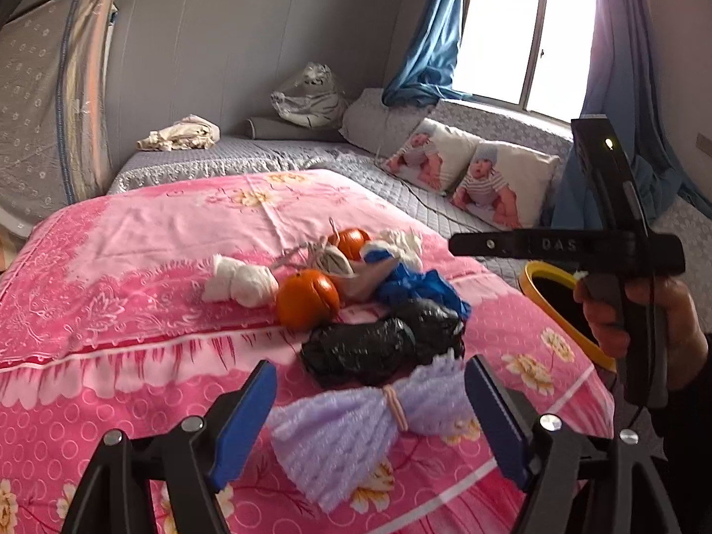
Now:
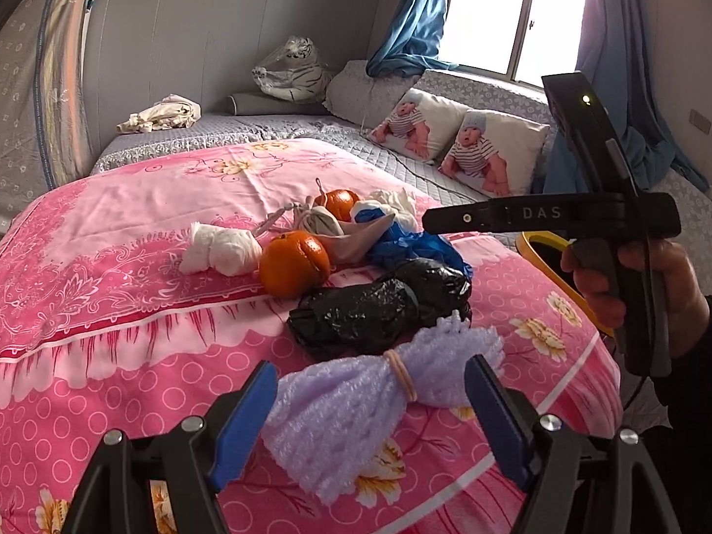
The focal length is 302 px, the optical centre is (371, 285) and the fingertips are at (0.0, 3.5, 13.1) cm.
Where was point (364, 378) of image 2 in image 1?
[364, 411]
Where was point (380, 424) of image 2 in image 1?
[374, 450]
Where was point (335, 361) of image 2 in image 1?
[340, 393]
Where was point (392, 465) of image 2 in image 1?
[383, 479]
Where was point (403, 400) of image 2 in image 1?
[396, 430]
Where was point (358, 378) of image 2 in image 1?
[360, 410]
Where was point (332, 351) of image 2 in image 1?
[338, 380]
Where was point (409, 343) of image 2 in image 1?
[406, 380]
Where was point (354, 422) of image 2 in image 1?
[353, 448]
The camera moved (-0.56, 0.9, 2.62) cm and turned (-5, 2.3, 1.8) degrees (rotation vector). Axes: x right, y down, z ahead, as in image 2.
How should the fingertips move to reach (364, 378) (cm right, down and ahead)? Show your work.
Match in image 1: (364, 411)
Lens distortion: small
Without the rotation = (364, 411) rotated by (5, -2.3, -1.8) degrees = (356, 382)
Parallax in x = 356 - 364 = -8 px, too small to triangulate
Depth ≈ 12.3 cm
Right of the camera = (x - centre x) · depth / focal length = (364 - 371) · 12.3 / 302 = -0.3 cm
Down from the camera = (y - centre y) · depth / focal length = (378 - 285) · 12.3 / 302 = 3.8 cm
Offset = (right, down, depth) - fingertips = (-0.3, 3.8, 12.3) - (0.0, 3.5, 13.1) = (-0.3, 0.3, -0.8) cm
Would closing now pinch that exact spot? yes
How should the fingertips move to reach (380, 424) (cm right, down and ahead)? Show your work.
Match in image 1: (374, 450)
Lens distortion: too large to triangulate
Depth ≈ 11.7 cm
Right of the camera ≈ 0.4 cm
Down from the camera ≈ 5.9 cm
Offset = (right, down, depth) - fingertips = (0.4, 5.9, 11.7) - (0.0, 3.5, 13.1) = (0.4, 2.4, -1.4) cm
Would closing now pinch that exact spot? no
